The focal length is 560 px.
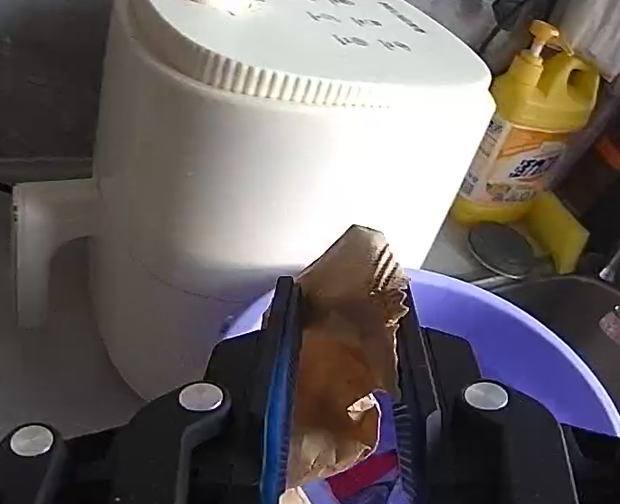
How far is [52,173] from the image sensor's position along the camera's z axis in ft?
1.43

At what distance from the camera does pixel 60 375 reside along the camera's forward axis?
0.35 meters

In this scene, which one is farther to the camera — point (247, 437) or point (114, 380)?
point (114, 380)

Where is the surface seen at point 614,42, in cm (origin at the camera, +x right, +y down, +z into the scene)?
(31.7, -20.7, 48.6)

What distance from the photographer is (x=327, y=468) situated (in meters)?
0.13

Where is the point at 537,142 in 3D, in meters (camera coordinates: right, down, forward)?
(0.240, -0.110, 0.546)

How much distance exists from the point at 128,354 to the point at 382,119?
0.701 feet

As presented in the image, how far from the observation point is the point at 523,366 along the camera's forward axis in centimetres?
27.6

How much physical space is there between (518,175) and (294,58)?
42.3 cm

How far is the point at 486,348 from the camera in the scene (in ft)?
0.94

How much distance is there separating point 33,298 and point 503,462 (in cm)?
32.8

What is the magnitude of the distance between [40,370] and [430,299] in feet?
0.86

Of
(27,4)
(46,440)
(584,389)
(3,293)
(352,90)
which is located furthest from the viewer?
(3,293)

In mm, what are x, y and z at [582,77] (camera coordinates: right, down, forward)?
(300, -183, 537)

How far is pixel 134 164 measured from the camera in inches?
9.80

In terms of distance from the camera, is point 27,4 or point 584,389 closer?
point 584,389

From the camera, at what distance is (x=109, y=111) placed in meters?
0.28

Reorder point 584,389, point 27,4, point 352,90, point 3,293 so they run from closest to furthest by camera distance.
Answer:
point 352,90, point 584,389, point 27,4, point 3,293

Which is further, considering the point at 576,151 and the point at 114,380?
the point at 576,151

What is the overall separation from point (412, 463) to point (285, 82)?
0.16 metres

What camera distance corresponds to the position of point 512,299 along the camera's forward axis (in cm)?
58.0

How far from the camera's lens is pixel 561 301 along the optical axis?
0.60 m

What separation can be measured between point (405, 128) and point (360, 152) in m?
0.02
